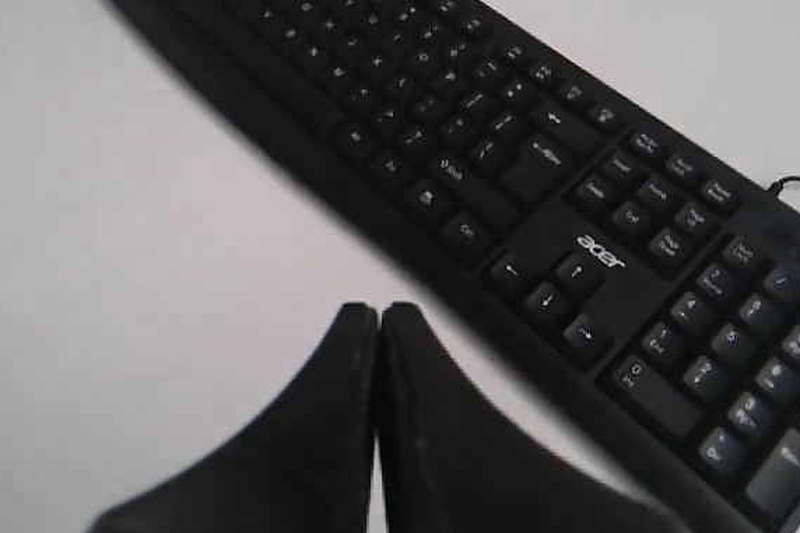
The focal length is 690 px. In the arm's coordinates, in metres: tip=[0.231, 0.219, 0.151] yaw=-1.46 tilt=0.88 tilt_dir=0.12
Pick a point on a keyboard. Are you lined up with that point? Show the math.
Keyboard: at (639, 279)
Going straight down, the gripper lands at: (369, 498)
Offset right in the picture ≈ 0.113 m
Offset up in the picture ≈ 0.085 m
Picture right, in the arm's axes = (cos(yaw), sin(yaw)) = (cos(-1.46), sin(-1.46)) = (0.111, -0.994)
Picture up, in the arm's axes = (-sin(yaw), cos(yaw)) = (0.994, 0.111)
Move = offset right * picture right + offset up * picture up = 0.113 * (0.111, -0.994) + 0.085 * (0.994, 0.111) = (0.097, -0.103) m
New position = tip + move = (0.231, 0.219) + (0.097, -0.103) = (0.328, 0.116) m
Distance to move = sqrt(0.097^2 + (-0.103)^2) = 0.141 m
Lined up (within 0.02 m)? 0.141 >= 0.02, so no
